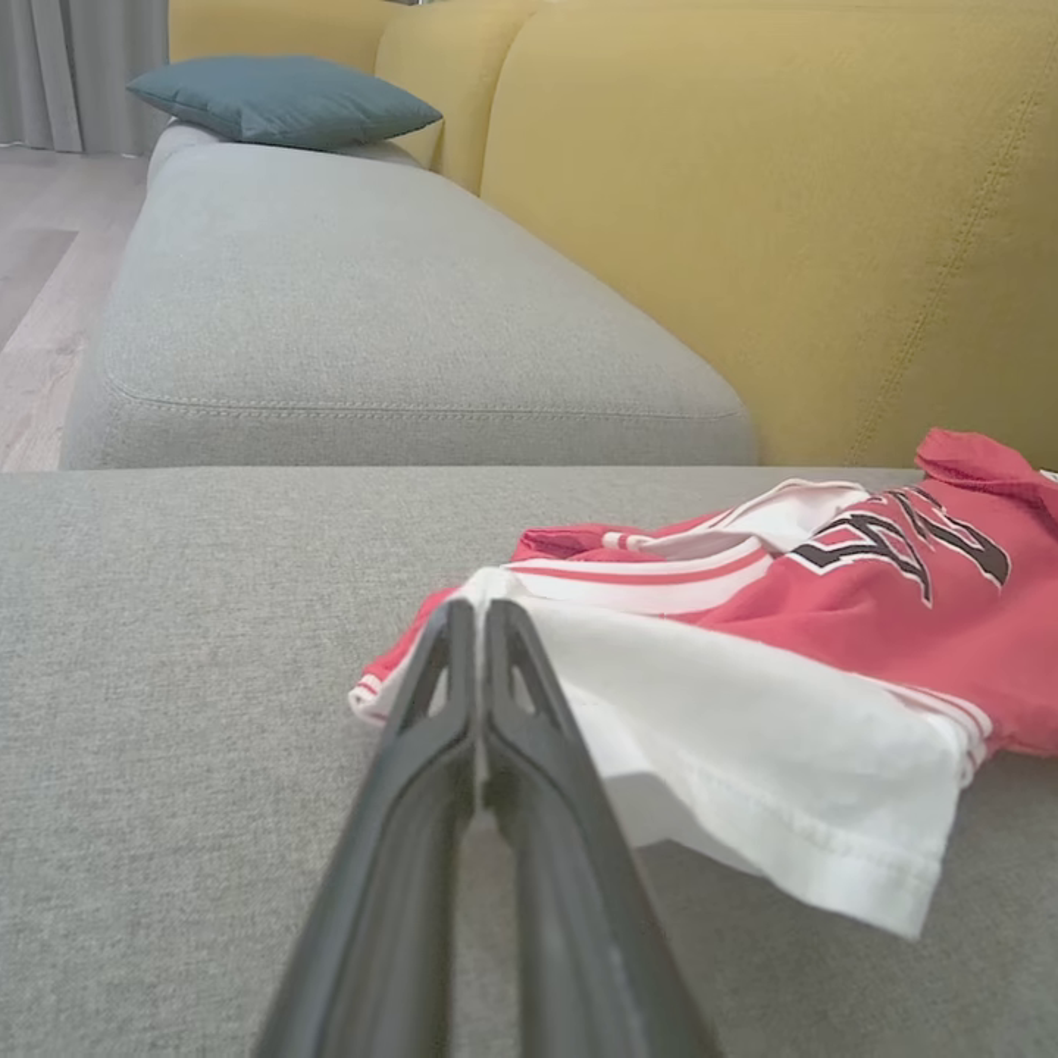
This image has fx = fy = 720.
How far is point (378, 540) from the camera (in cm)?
29.1
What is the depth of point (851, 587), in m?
0.221
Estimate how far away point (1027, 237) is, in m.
0.502
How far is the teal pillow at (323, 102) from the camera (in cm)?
146.9
